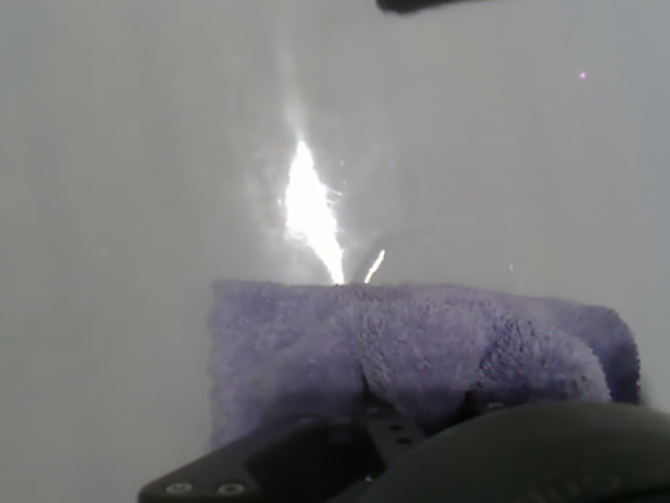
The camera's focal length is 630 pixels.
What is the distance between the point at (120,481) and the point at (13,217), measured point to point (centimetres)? ~10.5 cm
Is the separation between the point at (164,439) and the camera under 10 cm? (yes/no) No
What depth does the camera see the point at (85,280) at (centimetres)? ~23.1 cm
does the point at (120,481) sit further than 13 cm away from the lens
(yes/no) Yes
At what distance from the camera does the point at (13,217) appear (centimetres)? ~23.2 cm
